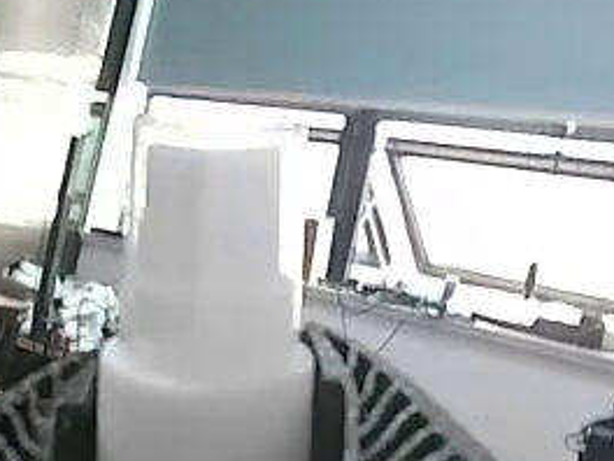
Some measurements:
Q: Which of the two, the spot at (x=205, y=203) or the spot at (x=503, y=138), is further from the camera?
A: spot at (x=503, y=138)
Q: what depth is the spot at (x=557, y=336) at
(in m)
A: 2.23
Q: What is the depth value of the spot at (x=17, y=320) (m)?
A: 2.35
Q: From this vantage point, how far off is the spot at (x=410, y=75) (m)?
A: 2.51
Q: I want to know how far the spot at (x=452, y=292) is from the camera. (in m)
A: 2.41
Q: Quick one: depth of the spot at (x=443, y=161) (m)?
A: 2.49
